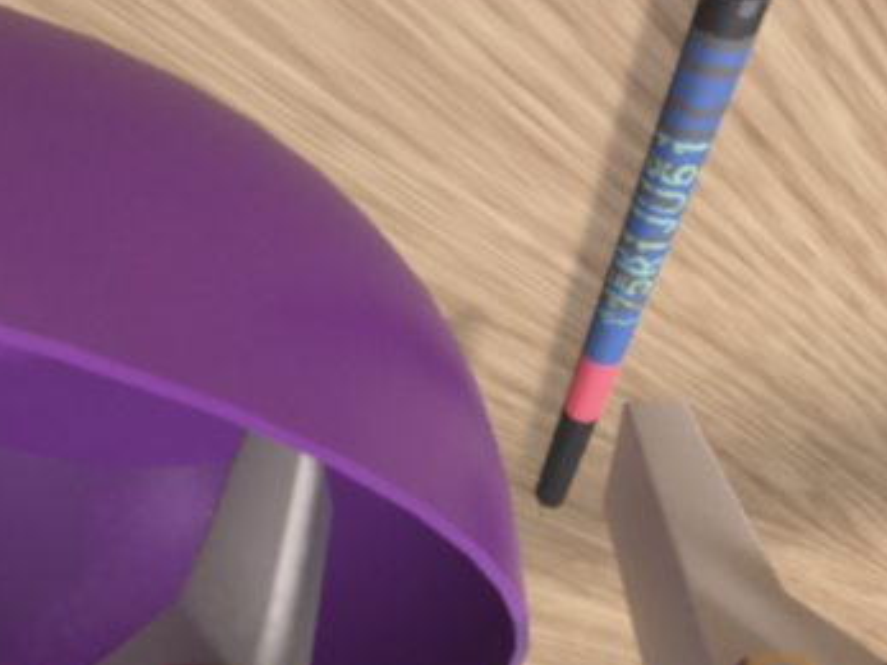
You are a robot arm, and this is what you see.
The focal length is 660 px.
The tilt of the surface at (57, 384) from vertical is 90 deg.
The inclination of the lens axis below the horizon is 40 deg.
